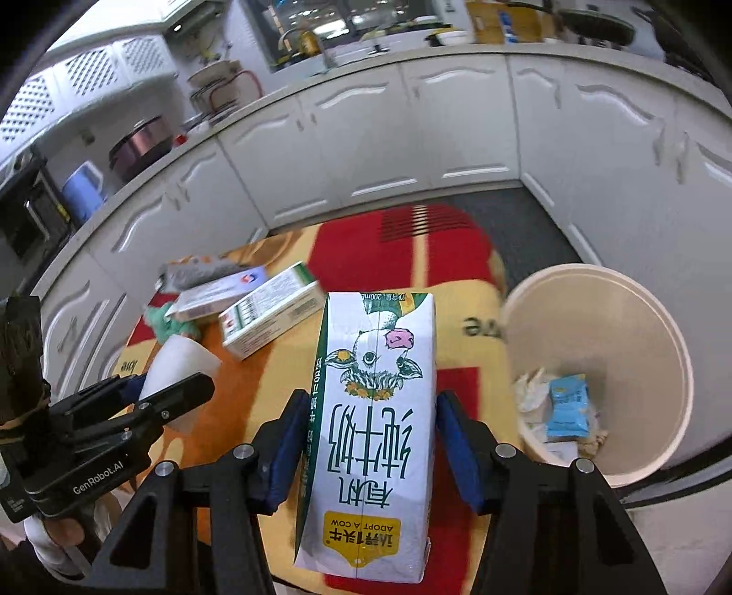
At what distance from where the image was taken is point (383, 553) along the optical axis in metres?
0.074

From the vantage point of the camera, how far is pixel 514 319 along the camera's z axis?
0.947 ft

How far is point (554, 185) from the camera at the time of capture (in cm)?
80.1

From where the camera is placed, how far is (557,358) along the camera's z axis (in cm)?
40.6

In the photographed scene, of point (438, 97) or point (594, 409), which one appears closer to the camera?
point (594, 409)

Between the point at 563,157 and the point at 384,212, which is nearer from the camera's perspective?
the point at 384,212

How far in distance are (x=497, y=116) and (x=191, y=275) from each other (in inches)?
51.93

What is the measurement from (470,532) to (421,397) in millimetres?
104

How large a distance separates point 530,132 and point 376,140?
2.242 ft

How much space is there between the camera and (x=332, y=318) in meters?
0.115

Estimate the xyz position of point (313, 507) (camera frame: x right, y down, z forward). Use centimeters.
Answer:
(-2.0, 6.5, 8.4)

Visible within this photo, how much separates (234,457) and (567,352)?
48.9 centimetres

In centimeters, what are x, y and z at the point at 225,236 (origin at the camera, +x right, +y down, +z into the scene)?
(-65.2, -40.6, 112.8)

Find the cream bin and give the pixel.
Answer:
[640, 302]

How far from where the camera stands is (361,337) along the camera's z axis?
0.109 metres

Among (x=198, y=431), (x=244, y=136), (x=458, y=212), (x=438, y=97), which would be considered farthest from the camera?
(x=244, y=136)

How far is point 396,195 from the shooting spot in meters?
1.310

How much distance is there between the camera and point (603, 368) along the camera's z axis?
1.120 feet

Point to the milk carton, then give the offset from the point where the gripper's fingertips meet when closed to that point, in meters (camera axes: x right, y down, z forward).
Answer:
(373, 411), offset (0.001, -0.007, -0.034)
